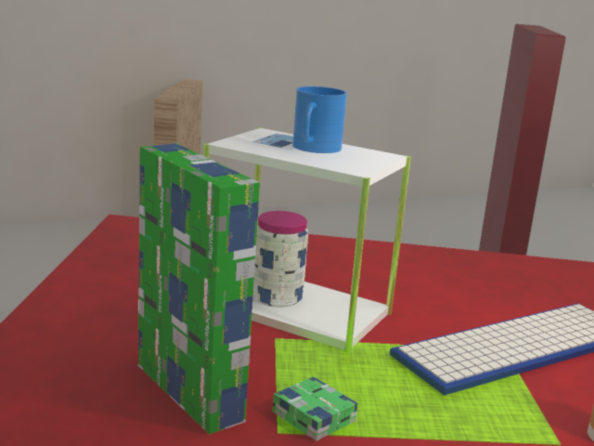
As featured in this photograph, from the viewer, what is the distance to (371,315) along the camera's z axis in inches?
52.39

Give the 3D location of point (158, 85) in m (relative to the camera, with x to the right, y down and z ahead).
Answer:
(-0.626, -0.622, 3.556)

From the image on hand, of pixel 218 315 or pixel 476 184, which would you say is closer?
pixel 218 315

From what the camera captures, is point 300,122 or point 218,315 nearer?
point 218,315

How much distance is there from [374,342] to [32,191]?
258.8 cm

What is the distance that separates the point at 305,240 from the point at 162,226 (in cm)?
35.2

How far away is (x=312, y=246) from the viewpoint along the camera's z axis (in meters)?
1.662

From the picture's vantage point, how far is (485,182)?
450.2 centimetres

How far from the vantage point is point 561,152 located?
183.42 inches

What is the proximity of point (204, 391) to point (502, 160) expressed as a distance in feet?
5.349

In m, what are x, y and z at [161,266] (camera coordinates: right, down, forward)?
(-0.178, 0.057, 1.039)

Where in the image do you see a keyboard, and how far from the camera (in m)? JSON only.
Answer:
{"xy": [499, 348], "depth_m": 1.245}

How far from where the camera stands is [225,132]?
12.346 ft

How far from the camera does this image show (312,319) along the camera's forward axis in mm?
1301

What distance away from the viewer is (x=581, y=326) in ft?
4.413

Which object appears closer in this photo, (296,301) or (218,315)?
(218,315)

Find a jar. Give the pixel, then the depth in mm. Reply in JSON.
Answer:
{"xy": [280, 258], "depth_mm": 1299}

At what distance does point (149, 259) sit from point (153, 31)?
2600 millimetres

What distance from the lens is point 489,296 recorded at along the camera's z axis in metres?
1.481
